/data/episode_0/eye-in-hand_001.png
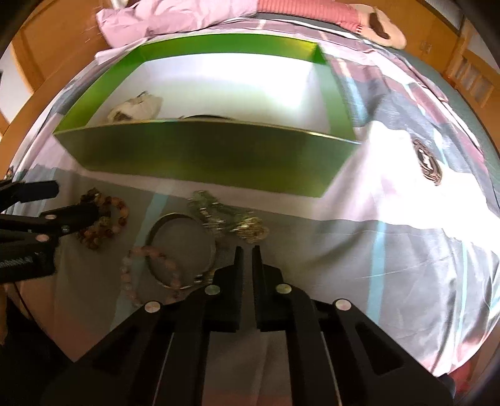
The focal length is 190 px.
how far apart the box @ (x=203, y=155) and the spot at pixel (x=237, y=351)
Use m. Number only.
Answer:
0.142
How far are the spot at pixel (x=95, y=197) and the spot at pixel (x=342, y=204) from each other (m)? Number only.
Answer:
0.234
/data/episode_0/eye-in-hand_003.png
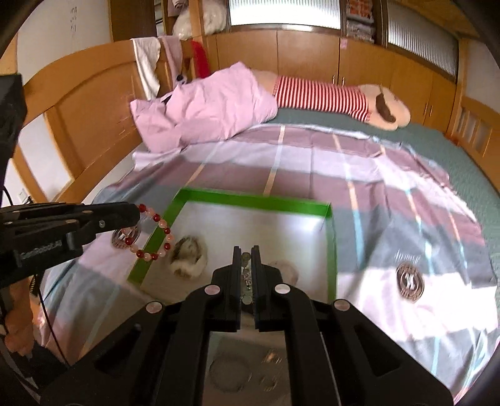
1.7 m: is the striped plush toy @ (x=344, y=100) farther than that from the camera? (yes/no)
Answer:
No.
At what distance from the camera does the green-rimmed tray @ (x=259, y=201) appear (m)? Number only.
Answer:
0.330
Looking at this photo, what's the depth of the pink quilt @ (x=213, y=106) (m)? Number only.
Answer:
0.604
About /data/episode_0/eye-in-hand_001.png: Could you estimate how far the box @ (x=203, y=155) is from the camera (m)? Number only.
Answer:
0.130
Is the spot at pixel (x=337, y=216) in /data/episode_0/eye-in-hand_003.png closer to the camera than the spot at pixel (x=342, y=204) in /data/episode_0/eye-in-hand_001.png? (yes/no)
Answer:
No.
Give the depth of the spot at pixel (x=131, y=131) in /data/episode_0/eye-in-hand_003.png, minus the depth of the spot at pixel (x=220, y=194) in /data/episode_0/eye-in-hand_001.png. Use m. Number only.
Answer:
0.423
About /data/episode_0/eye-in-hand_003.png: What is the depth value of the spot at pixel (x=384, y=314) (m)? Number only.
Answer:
0.208
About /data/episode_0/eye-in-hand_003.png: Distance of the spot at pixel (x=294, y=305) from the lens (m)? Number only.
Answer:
0.069
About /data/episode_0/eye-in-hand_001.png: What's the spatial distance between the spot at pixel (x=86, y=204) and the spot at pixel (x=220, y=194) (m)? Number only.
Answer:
0.111
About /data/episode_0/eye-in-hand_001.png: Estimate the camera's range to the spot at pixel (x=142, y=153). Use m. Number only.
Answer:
0.133
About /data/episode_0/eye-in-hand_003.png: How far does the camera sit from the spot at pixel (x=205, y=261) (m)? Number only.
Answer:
0.305
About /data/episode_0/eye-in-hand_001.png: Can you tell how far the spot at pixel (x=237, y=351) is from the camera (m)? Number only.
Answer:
0.107
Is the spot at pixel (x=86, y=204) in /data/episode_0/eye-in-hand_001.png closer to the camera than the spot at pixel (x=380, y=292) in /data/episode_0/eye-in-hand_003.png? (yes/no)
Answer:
Yes.
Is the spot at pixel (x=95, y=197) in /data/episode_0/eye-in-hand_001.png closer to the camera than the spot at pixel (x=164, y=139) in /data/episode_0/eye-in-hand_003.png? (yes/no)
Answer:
Yes.
